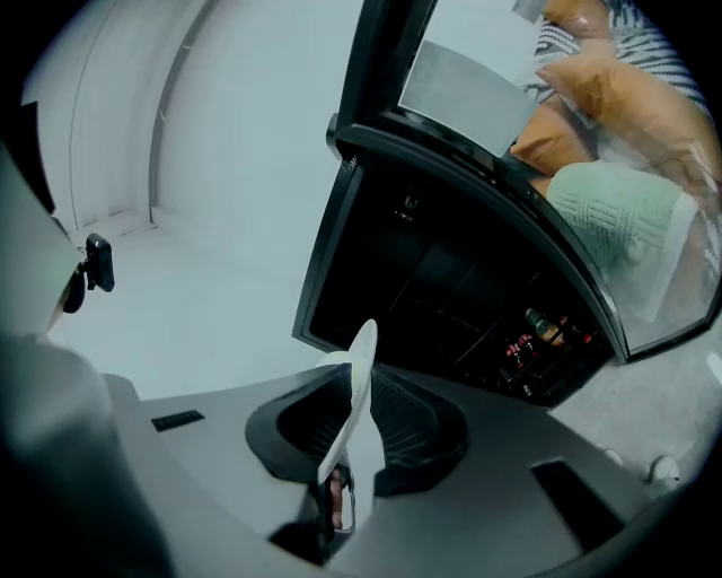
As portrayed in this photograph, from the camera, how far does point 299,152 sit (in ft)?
1.78

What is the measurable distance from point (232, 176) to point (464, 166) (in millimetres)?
943

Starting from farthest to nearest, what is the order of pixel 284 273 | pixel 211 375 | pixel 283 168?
pixel 284 273
pixel 283 168
pixel 211 375

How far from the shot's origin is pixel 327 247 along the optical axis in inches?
9.05

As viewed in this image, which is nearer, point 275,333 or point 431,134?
point 431,134

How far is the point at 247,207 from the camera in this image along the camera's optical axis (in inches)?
26.39

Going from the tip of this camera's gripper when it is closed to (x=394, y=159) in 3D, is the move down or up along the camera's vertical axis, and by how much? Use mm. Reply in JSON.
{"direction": "up", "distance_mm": 165}

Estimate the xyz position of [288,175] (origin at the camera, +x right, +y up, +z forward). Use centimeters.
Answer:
(-29.2, 44.0, 58.9)

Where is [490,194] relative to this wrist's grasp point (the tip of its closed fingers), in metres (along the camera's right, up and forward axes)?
(0.118, 0.130, 0.009)

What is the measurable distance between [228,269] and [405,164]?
1038mm

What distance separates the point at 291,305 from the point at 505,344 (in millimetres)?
939

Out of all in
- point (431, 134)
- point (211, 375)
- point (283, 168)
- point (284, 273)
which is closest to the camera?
point (431, 134)

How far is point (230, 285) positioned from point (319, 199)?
24.08 inches

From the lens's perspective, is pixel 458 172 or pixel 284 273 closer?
pixel 458 172

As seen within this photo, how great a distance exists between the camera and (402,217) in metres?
0.26

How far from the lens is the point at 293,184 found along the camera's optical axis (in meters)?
0.60

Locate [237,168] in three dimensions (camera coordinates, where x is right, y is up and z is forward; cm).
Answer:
(-56.7, 53.3, 59.2)

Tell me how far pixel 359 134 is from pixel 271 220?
28.05 inches

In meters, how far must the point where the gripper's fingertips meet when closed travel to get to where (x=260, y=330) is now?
0.67

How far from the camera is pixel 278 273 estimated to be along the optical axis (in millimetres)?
798

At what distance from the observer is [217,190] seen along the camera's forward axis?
0.65m

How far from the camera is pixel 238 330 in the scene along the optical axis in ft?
1.90

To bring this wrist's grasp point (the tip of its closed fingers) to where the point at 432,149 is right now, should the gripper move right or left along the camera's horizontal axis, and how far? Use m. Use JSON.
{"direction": "right", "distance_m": 0.065}

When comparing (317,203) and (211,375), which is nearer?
(211,375)

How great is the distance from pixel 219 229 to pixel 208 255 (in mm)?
216

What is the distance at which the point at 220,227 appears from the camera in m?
0.74

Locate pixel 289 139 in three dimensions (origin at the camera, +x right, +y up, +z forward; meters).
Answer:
(-0.280, 0.571, 0.521)
